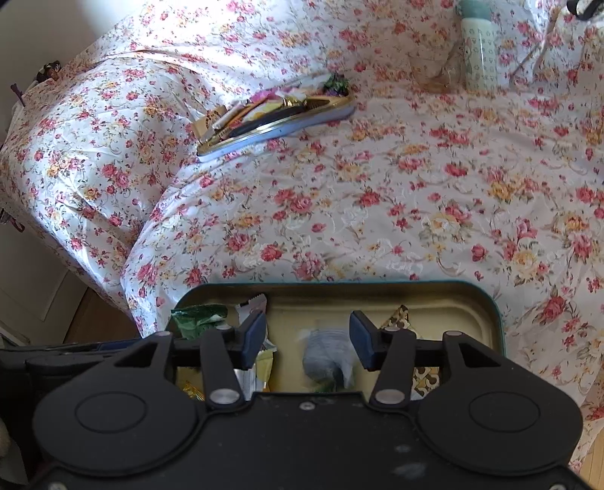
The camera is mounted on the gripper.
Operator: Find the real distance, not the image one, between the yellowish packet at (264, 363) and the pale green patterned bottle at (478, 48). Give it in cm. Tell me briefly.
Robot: Somewhere around 58.2 centimeters.
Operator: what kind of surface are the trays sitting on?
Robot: a floral-print cloth
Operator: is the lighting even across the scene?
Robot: no, bright patches and shadows
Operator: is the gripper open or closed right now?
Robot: open
